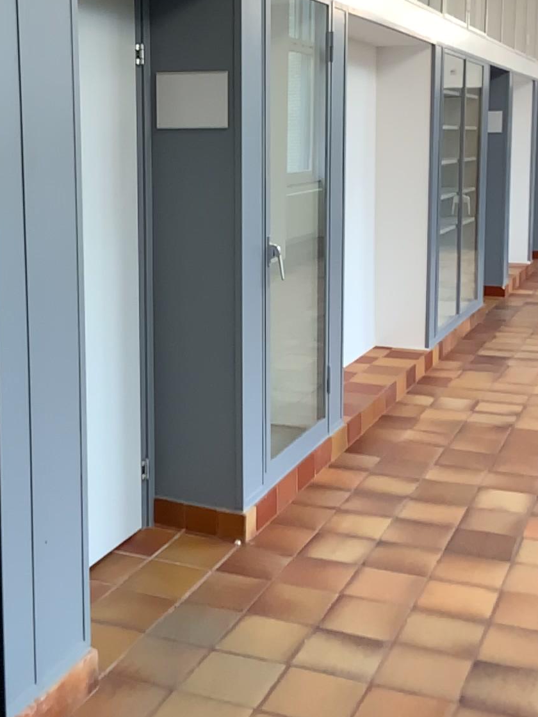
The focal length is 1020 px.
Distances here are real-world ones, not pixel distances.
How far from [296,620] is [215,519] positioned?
2.64 feet

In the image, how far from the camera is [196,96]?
149 inches

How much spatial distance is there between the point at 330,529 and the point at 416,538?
13.3 inches

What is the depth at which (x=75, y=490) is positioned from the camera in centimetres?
274

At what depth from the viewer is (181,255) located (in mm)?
3909

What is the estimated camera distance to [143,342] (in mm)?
3973

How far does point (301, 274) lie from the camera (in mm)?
4851

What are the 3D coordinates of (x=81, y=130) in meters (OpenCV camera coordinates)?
(-0.66, -0.80, 3.50)

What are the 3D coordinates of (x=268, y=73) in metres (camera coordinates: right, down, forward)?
(0.00, -1.21, 4.22)

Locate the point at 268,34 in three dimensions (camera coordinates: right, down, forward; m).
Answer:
(0.00, -1.39, 4.27)

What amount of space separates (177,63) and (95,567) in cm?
186

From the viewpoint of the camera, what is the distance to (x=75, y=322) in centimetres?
268

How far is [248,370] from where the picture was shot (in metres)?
3.92

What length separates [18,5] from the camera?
7.81ft

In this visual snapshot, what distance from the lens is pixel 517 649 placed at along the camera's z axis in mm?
3223

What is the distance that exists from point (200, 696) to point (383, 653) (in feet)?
1.93
